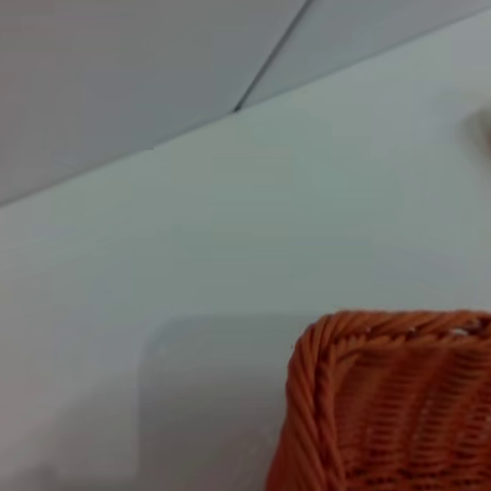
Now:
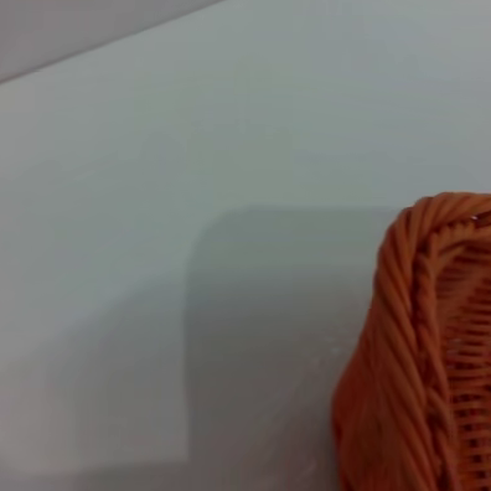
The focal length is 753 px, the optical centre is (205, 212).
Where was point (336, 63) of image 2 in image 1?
[268, 190]
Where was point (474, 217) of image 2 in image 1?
[368, 329]
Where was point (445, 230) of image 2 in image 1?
[342, 341]
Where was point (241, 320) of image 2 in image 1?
[186, 416]
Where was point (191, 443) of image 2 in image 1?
out of view
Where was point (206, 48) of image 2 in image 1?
[157, 179]
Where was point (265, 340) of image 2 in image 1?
[208, 433]
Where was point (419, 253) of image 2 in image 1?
[320, 361]
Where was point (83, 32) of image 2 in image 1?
[53, 170]
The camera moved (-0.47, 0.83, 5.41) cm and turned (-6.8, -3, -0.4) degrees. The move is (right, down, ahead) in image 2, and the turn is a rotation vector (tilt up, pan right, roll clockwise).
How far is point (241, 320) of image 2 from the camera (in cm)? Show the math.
In image 1: (186, 416)
Lens distortion: small
Corrected for the turn = (186, 416) rotated by (6.8, 3, 0.4) degrees = (224, 323)
Disparity in x = 224 - 241 = -17 px
Pixels from centre = 224 - 205 = 19 px
Depth = (focal length * move right - pixels from centre * move ahead) / disparity = (753 * (-0.47) - 19 * 5.41) / (-17) = (-353.91 - 102.79) / (-17) = -456.7 / (-17) = 26.9 cm
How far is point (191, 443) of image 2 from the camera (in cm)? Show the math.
In image 1: out of view, so can't triangulate
Depth ≈ 25.4 cm
